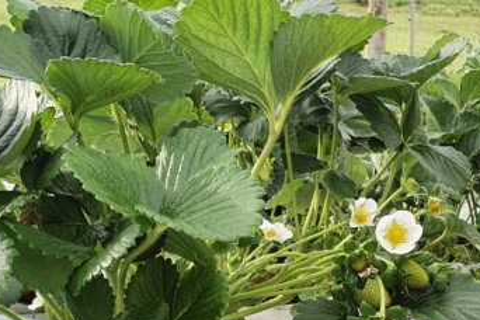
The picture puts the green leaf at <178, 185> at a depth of fifty-nine centimetres.
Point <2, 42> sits sixty centimetres from the camera.
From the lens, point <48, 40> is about sixty-three centimetres away.
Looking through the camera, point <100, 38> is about sixty-five centimetres away.
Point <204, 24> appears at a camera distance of sixty-five centimetres.
